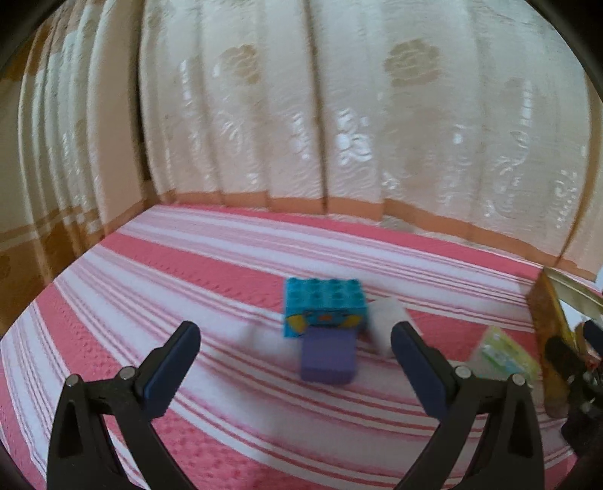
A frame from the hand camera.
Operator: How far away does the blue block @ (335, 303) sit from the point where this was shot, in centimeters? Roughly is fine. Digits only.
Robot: 17
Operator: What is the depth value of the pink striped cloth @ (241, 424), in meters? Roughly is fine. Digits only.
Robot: 0.12
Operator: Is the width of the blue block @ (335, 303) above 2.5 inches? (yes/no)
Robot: no
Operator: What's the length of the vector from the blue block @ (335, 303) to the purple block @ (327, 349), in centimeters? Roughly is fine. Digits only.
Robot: 3
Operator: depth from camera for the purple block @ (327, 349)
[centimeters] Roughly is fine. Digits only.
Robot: 15
